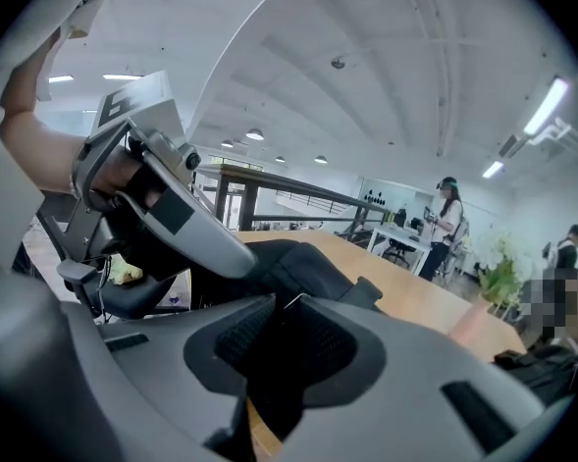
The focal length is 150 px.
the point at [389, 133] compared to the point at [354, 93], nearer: point at [354, 93]
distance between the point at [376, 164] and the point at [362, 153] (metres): 0.70
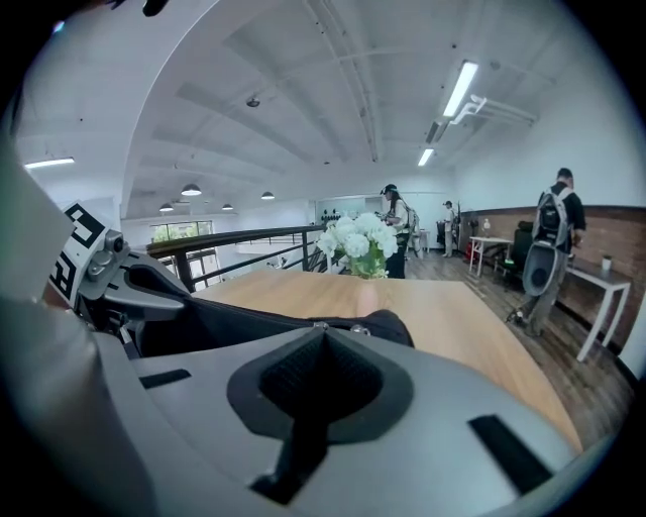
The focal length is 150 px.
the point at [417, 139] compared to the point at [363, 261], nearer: point at [363, 261]
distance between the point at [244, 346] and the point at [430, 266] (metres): 4.18
